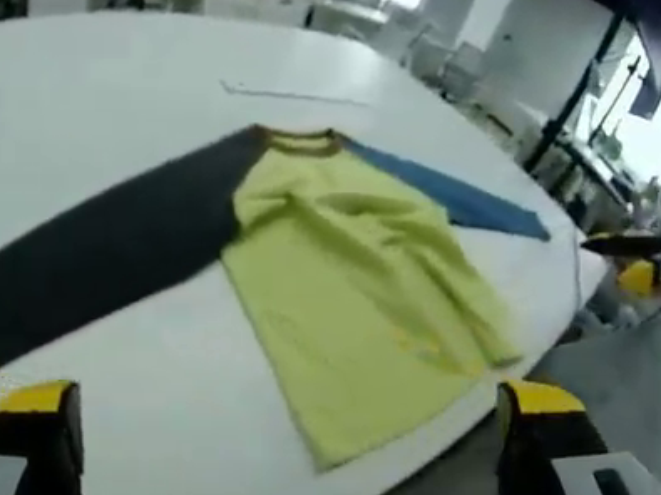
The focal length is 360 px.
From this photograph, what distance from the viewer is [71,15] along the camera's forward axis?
0.61 m

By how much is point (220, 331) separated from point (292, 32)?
3.486 feet

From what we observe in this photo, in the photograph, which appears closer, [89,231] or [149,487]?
[149,487]

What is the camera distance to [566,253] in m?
0.60

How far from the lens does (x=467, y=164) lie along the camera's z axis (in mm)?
679

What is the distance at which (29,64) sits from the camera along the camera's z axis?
39.4 cm

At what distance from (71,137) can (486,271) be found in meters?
0.54

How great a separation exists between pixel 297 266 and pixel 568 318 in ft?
1.38

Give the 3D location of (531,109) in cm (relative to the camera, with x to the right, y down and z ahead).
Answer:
(152.0, -99.0, 219.0)

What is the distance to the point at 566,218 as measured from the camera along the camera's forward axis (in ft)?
2.44

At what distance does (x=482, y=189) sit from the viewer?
2.005 feet

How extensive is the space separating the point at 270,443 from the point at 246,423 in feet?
0.07

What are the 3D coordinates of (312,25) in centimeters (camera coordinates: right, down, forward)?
(-12.3, -215.2, 298.1)

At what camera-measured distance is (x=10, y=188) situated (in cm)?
23.8

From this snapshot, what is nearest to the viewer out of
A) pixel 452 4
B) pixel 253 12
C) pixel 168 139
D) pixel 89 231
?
pixel 89 231

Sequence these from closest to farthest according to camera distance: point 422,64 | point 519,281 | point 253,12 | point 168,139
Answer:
point 168,139 < point 519,281 < point 253,12 < point 422,64

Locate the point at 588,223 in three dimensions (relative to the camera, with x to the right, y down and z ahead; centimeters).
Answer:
(170.4, -13.9, 187.8)

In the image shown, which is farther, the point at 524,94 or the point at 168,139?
the point at 524,94

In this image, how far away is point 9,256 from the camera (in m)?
0.20

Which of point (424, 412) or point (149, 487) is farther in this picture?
point (424, 412)

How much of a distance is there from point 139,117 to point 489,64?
17.528 feet

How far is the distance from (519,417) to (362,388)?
184 mm

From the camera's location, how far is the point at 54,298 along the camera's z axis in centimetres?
19.7
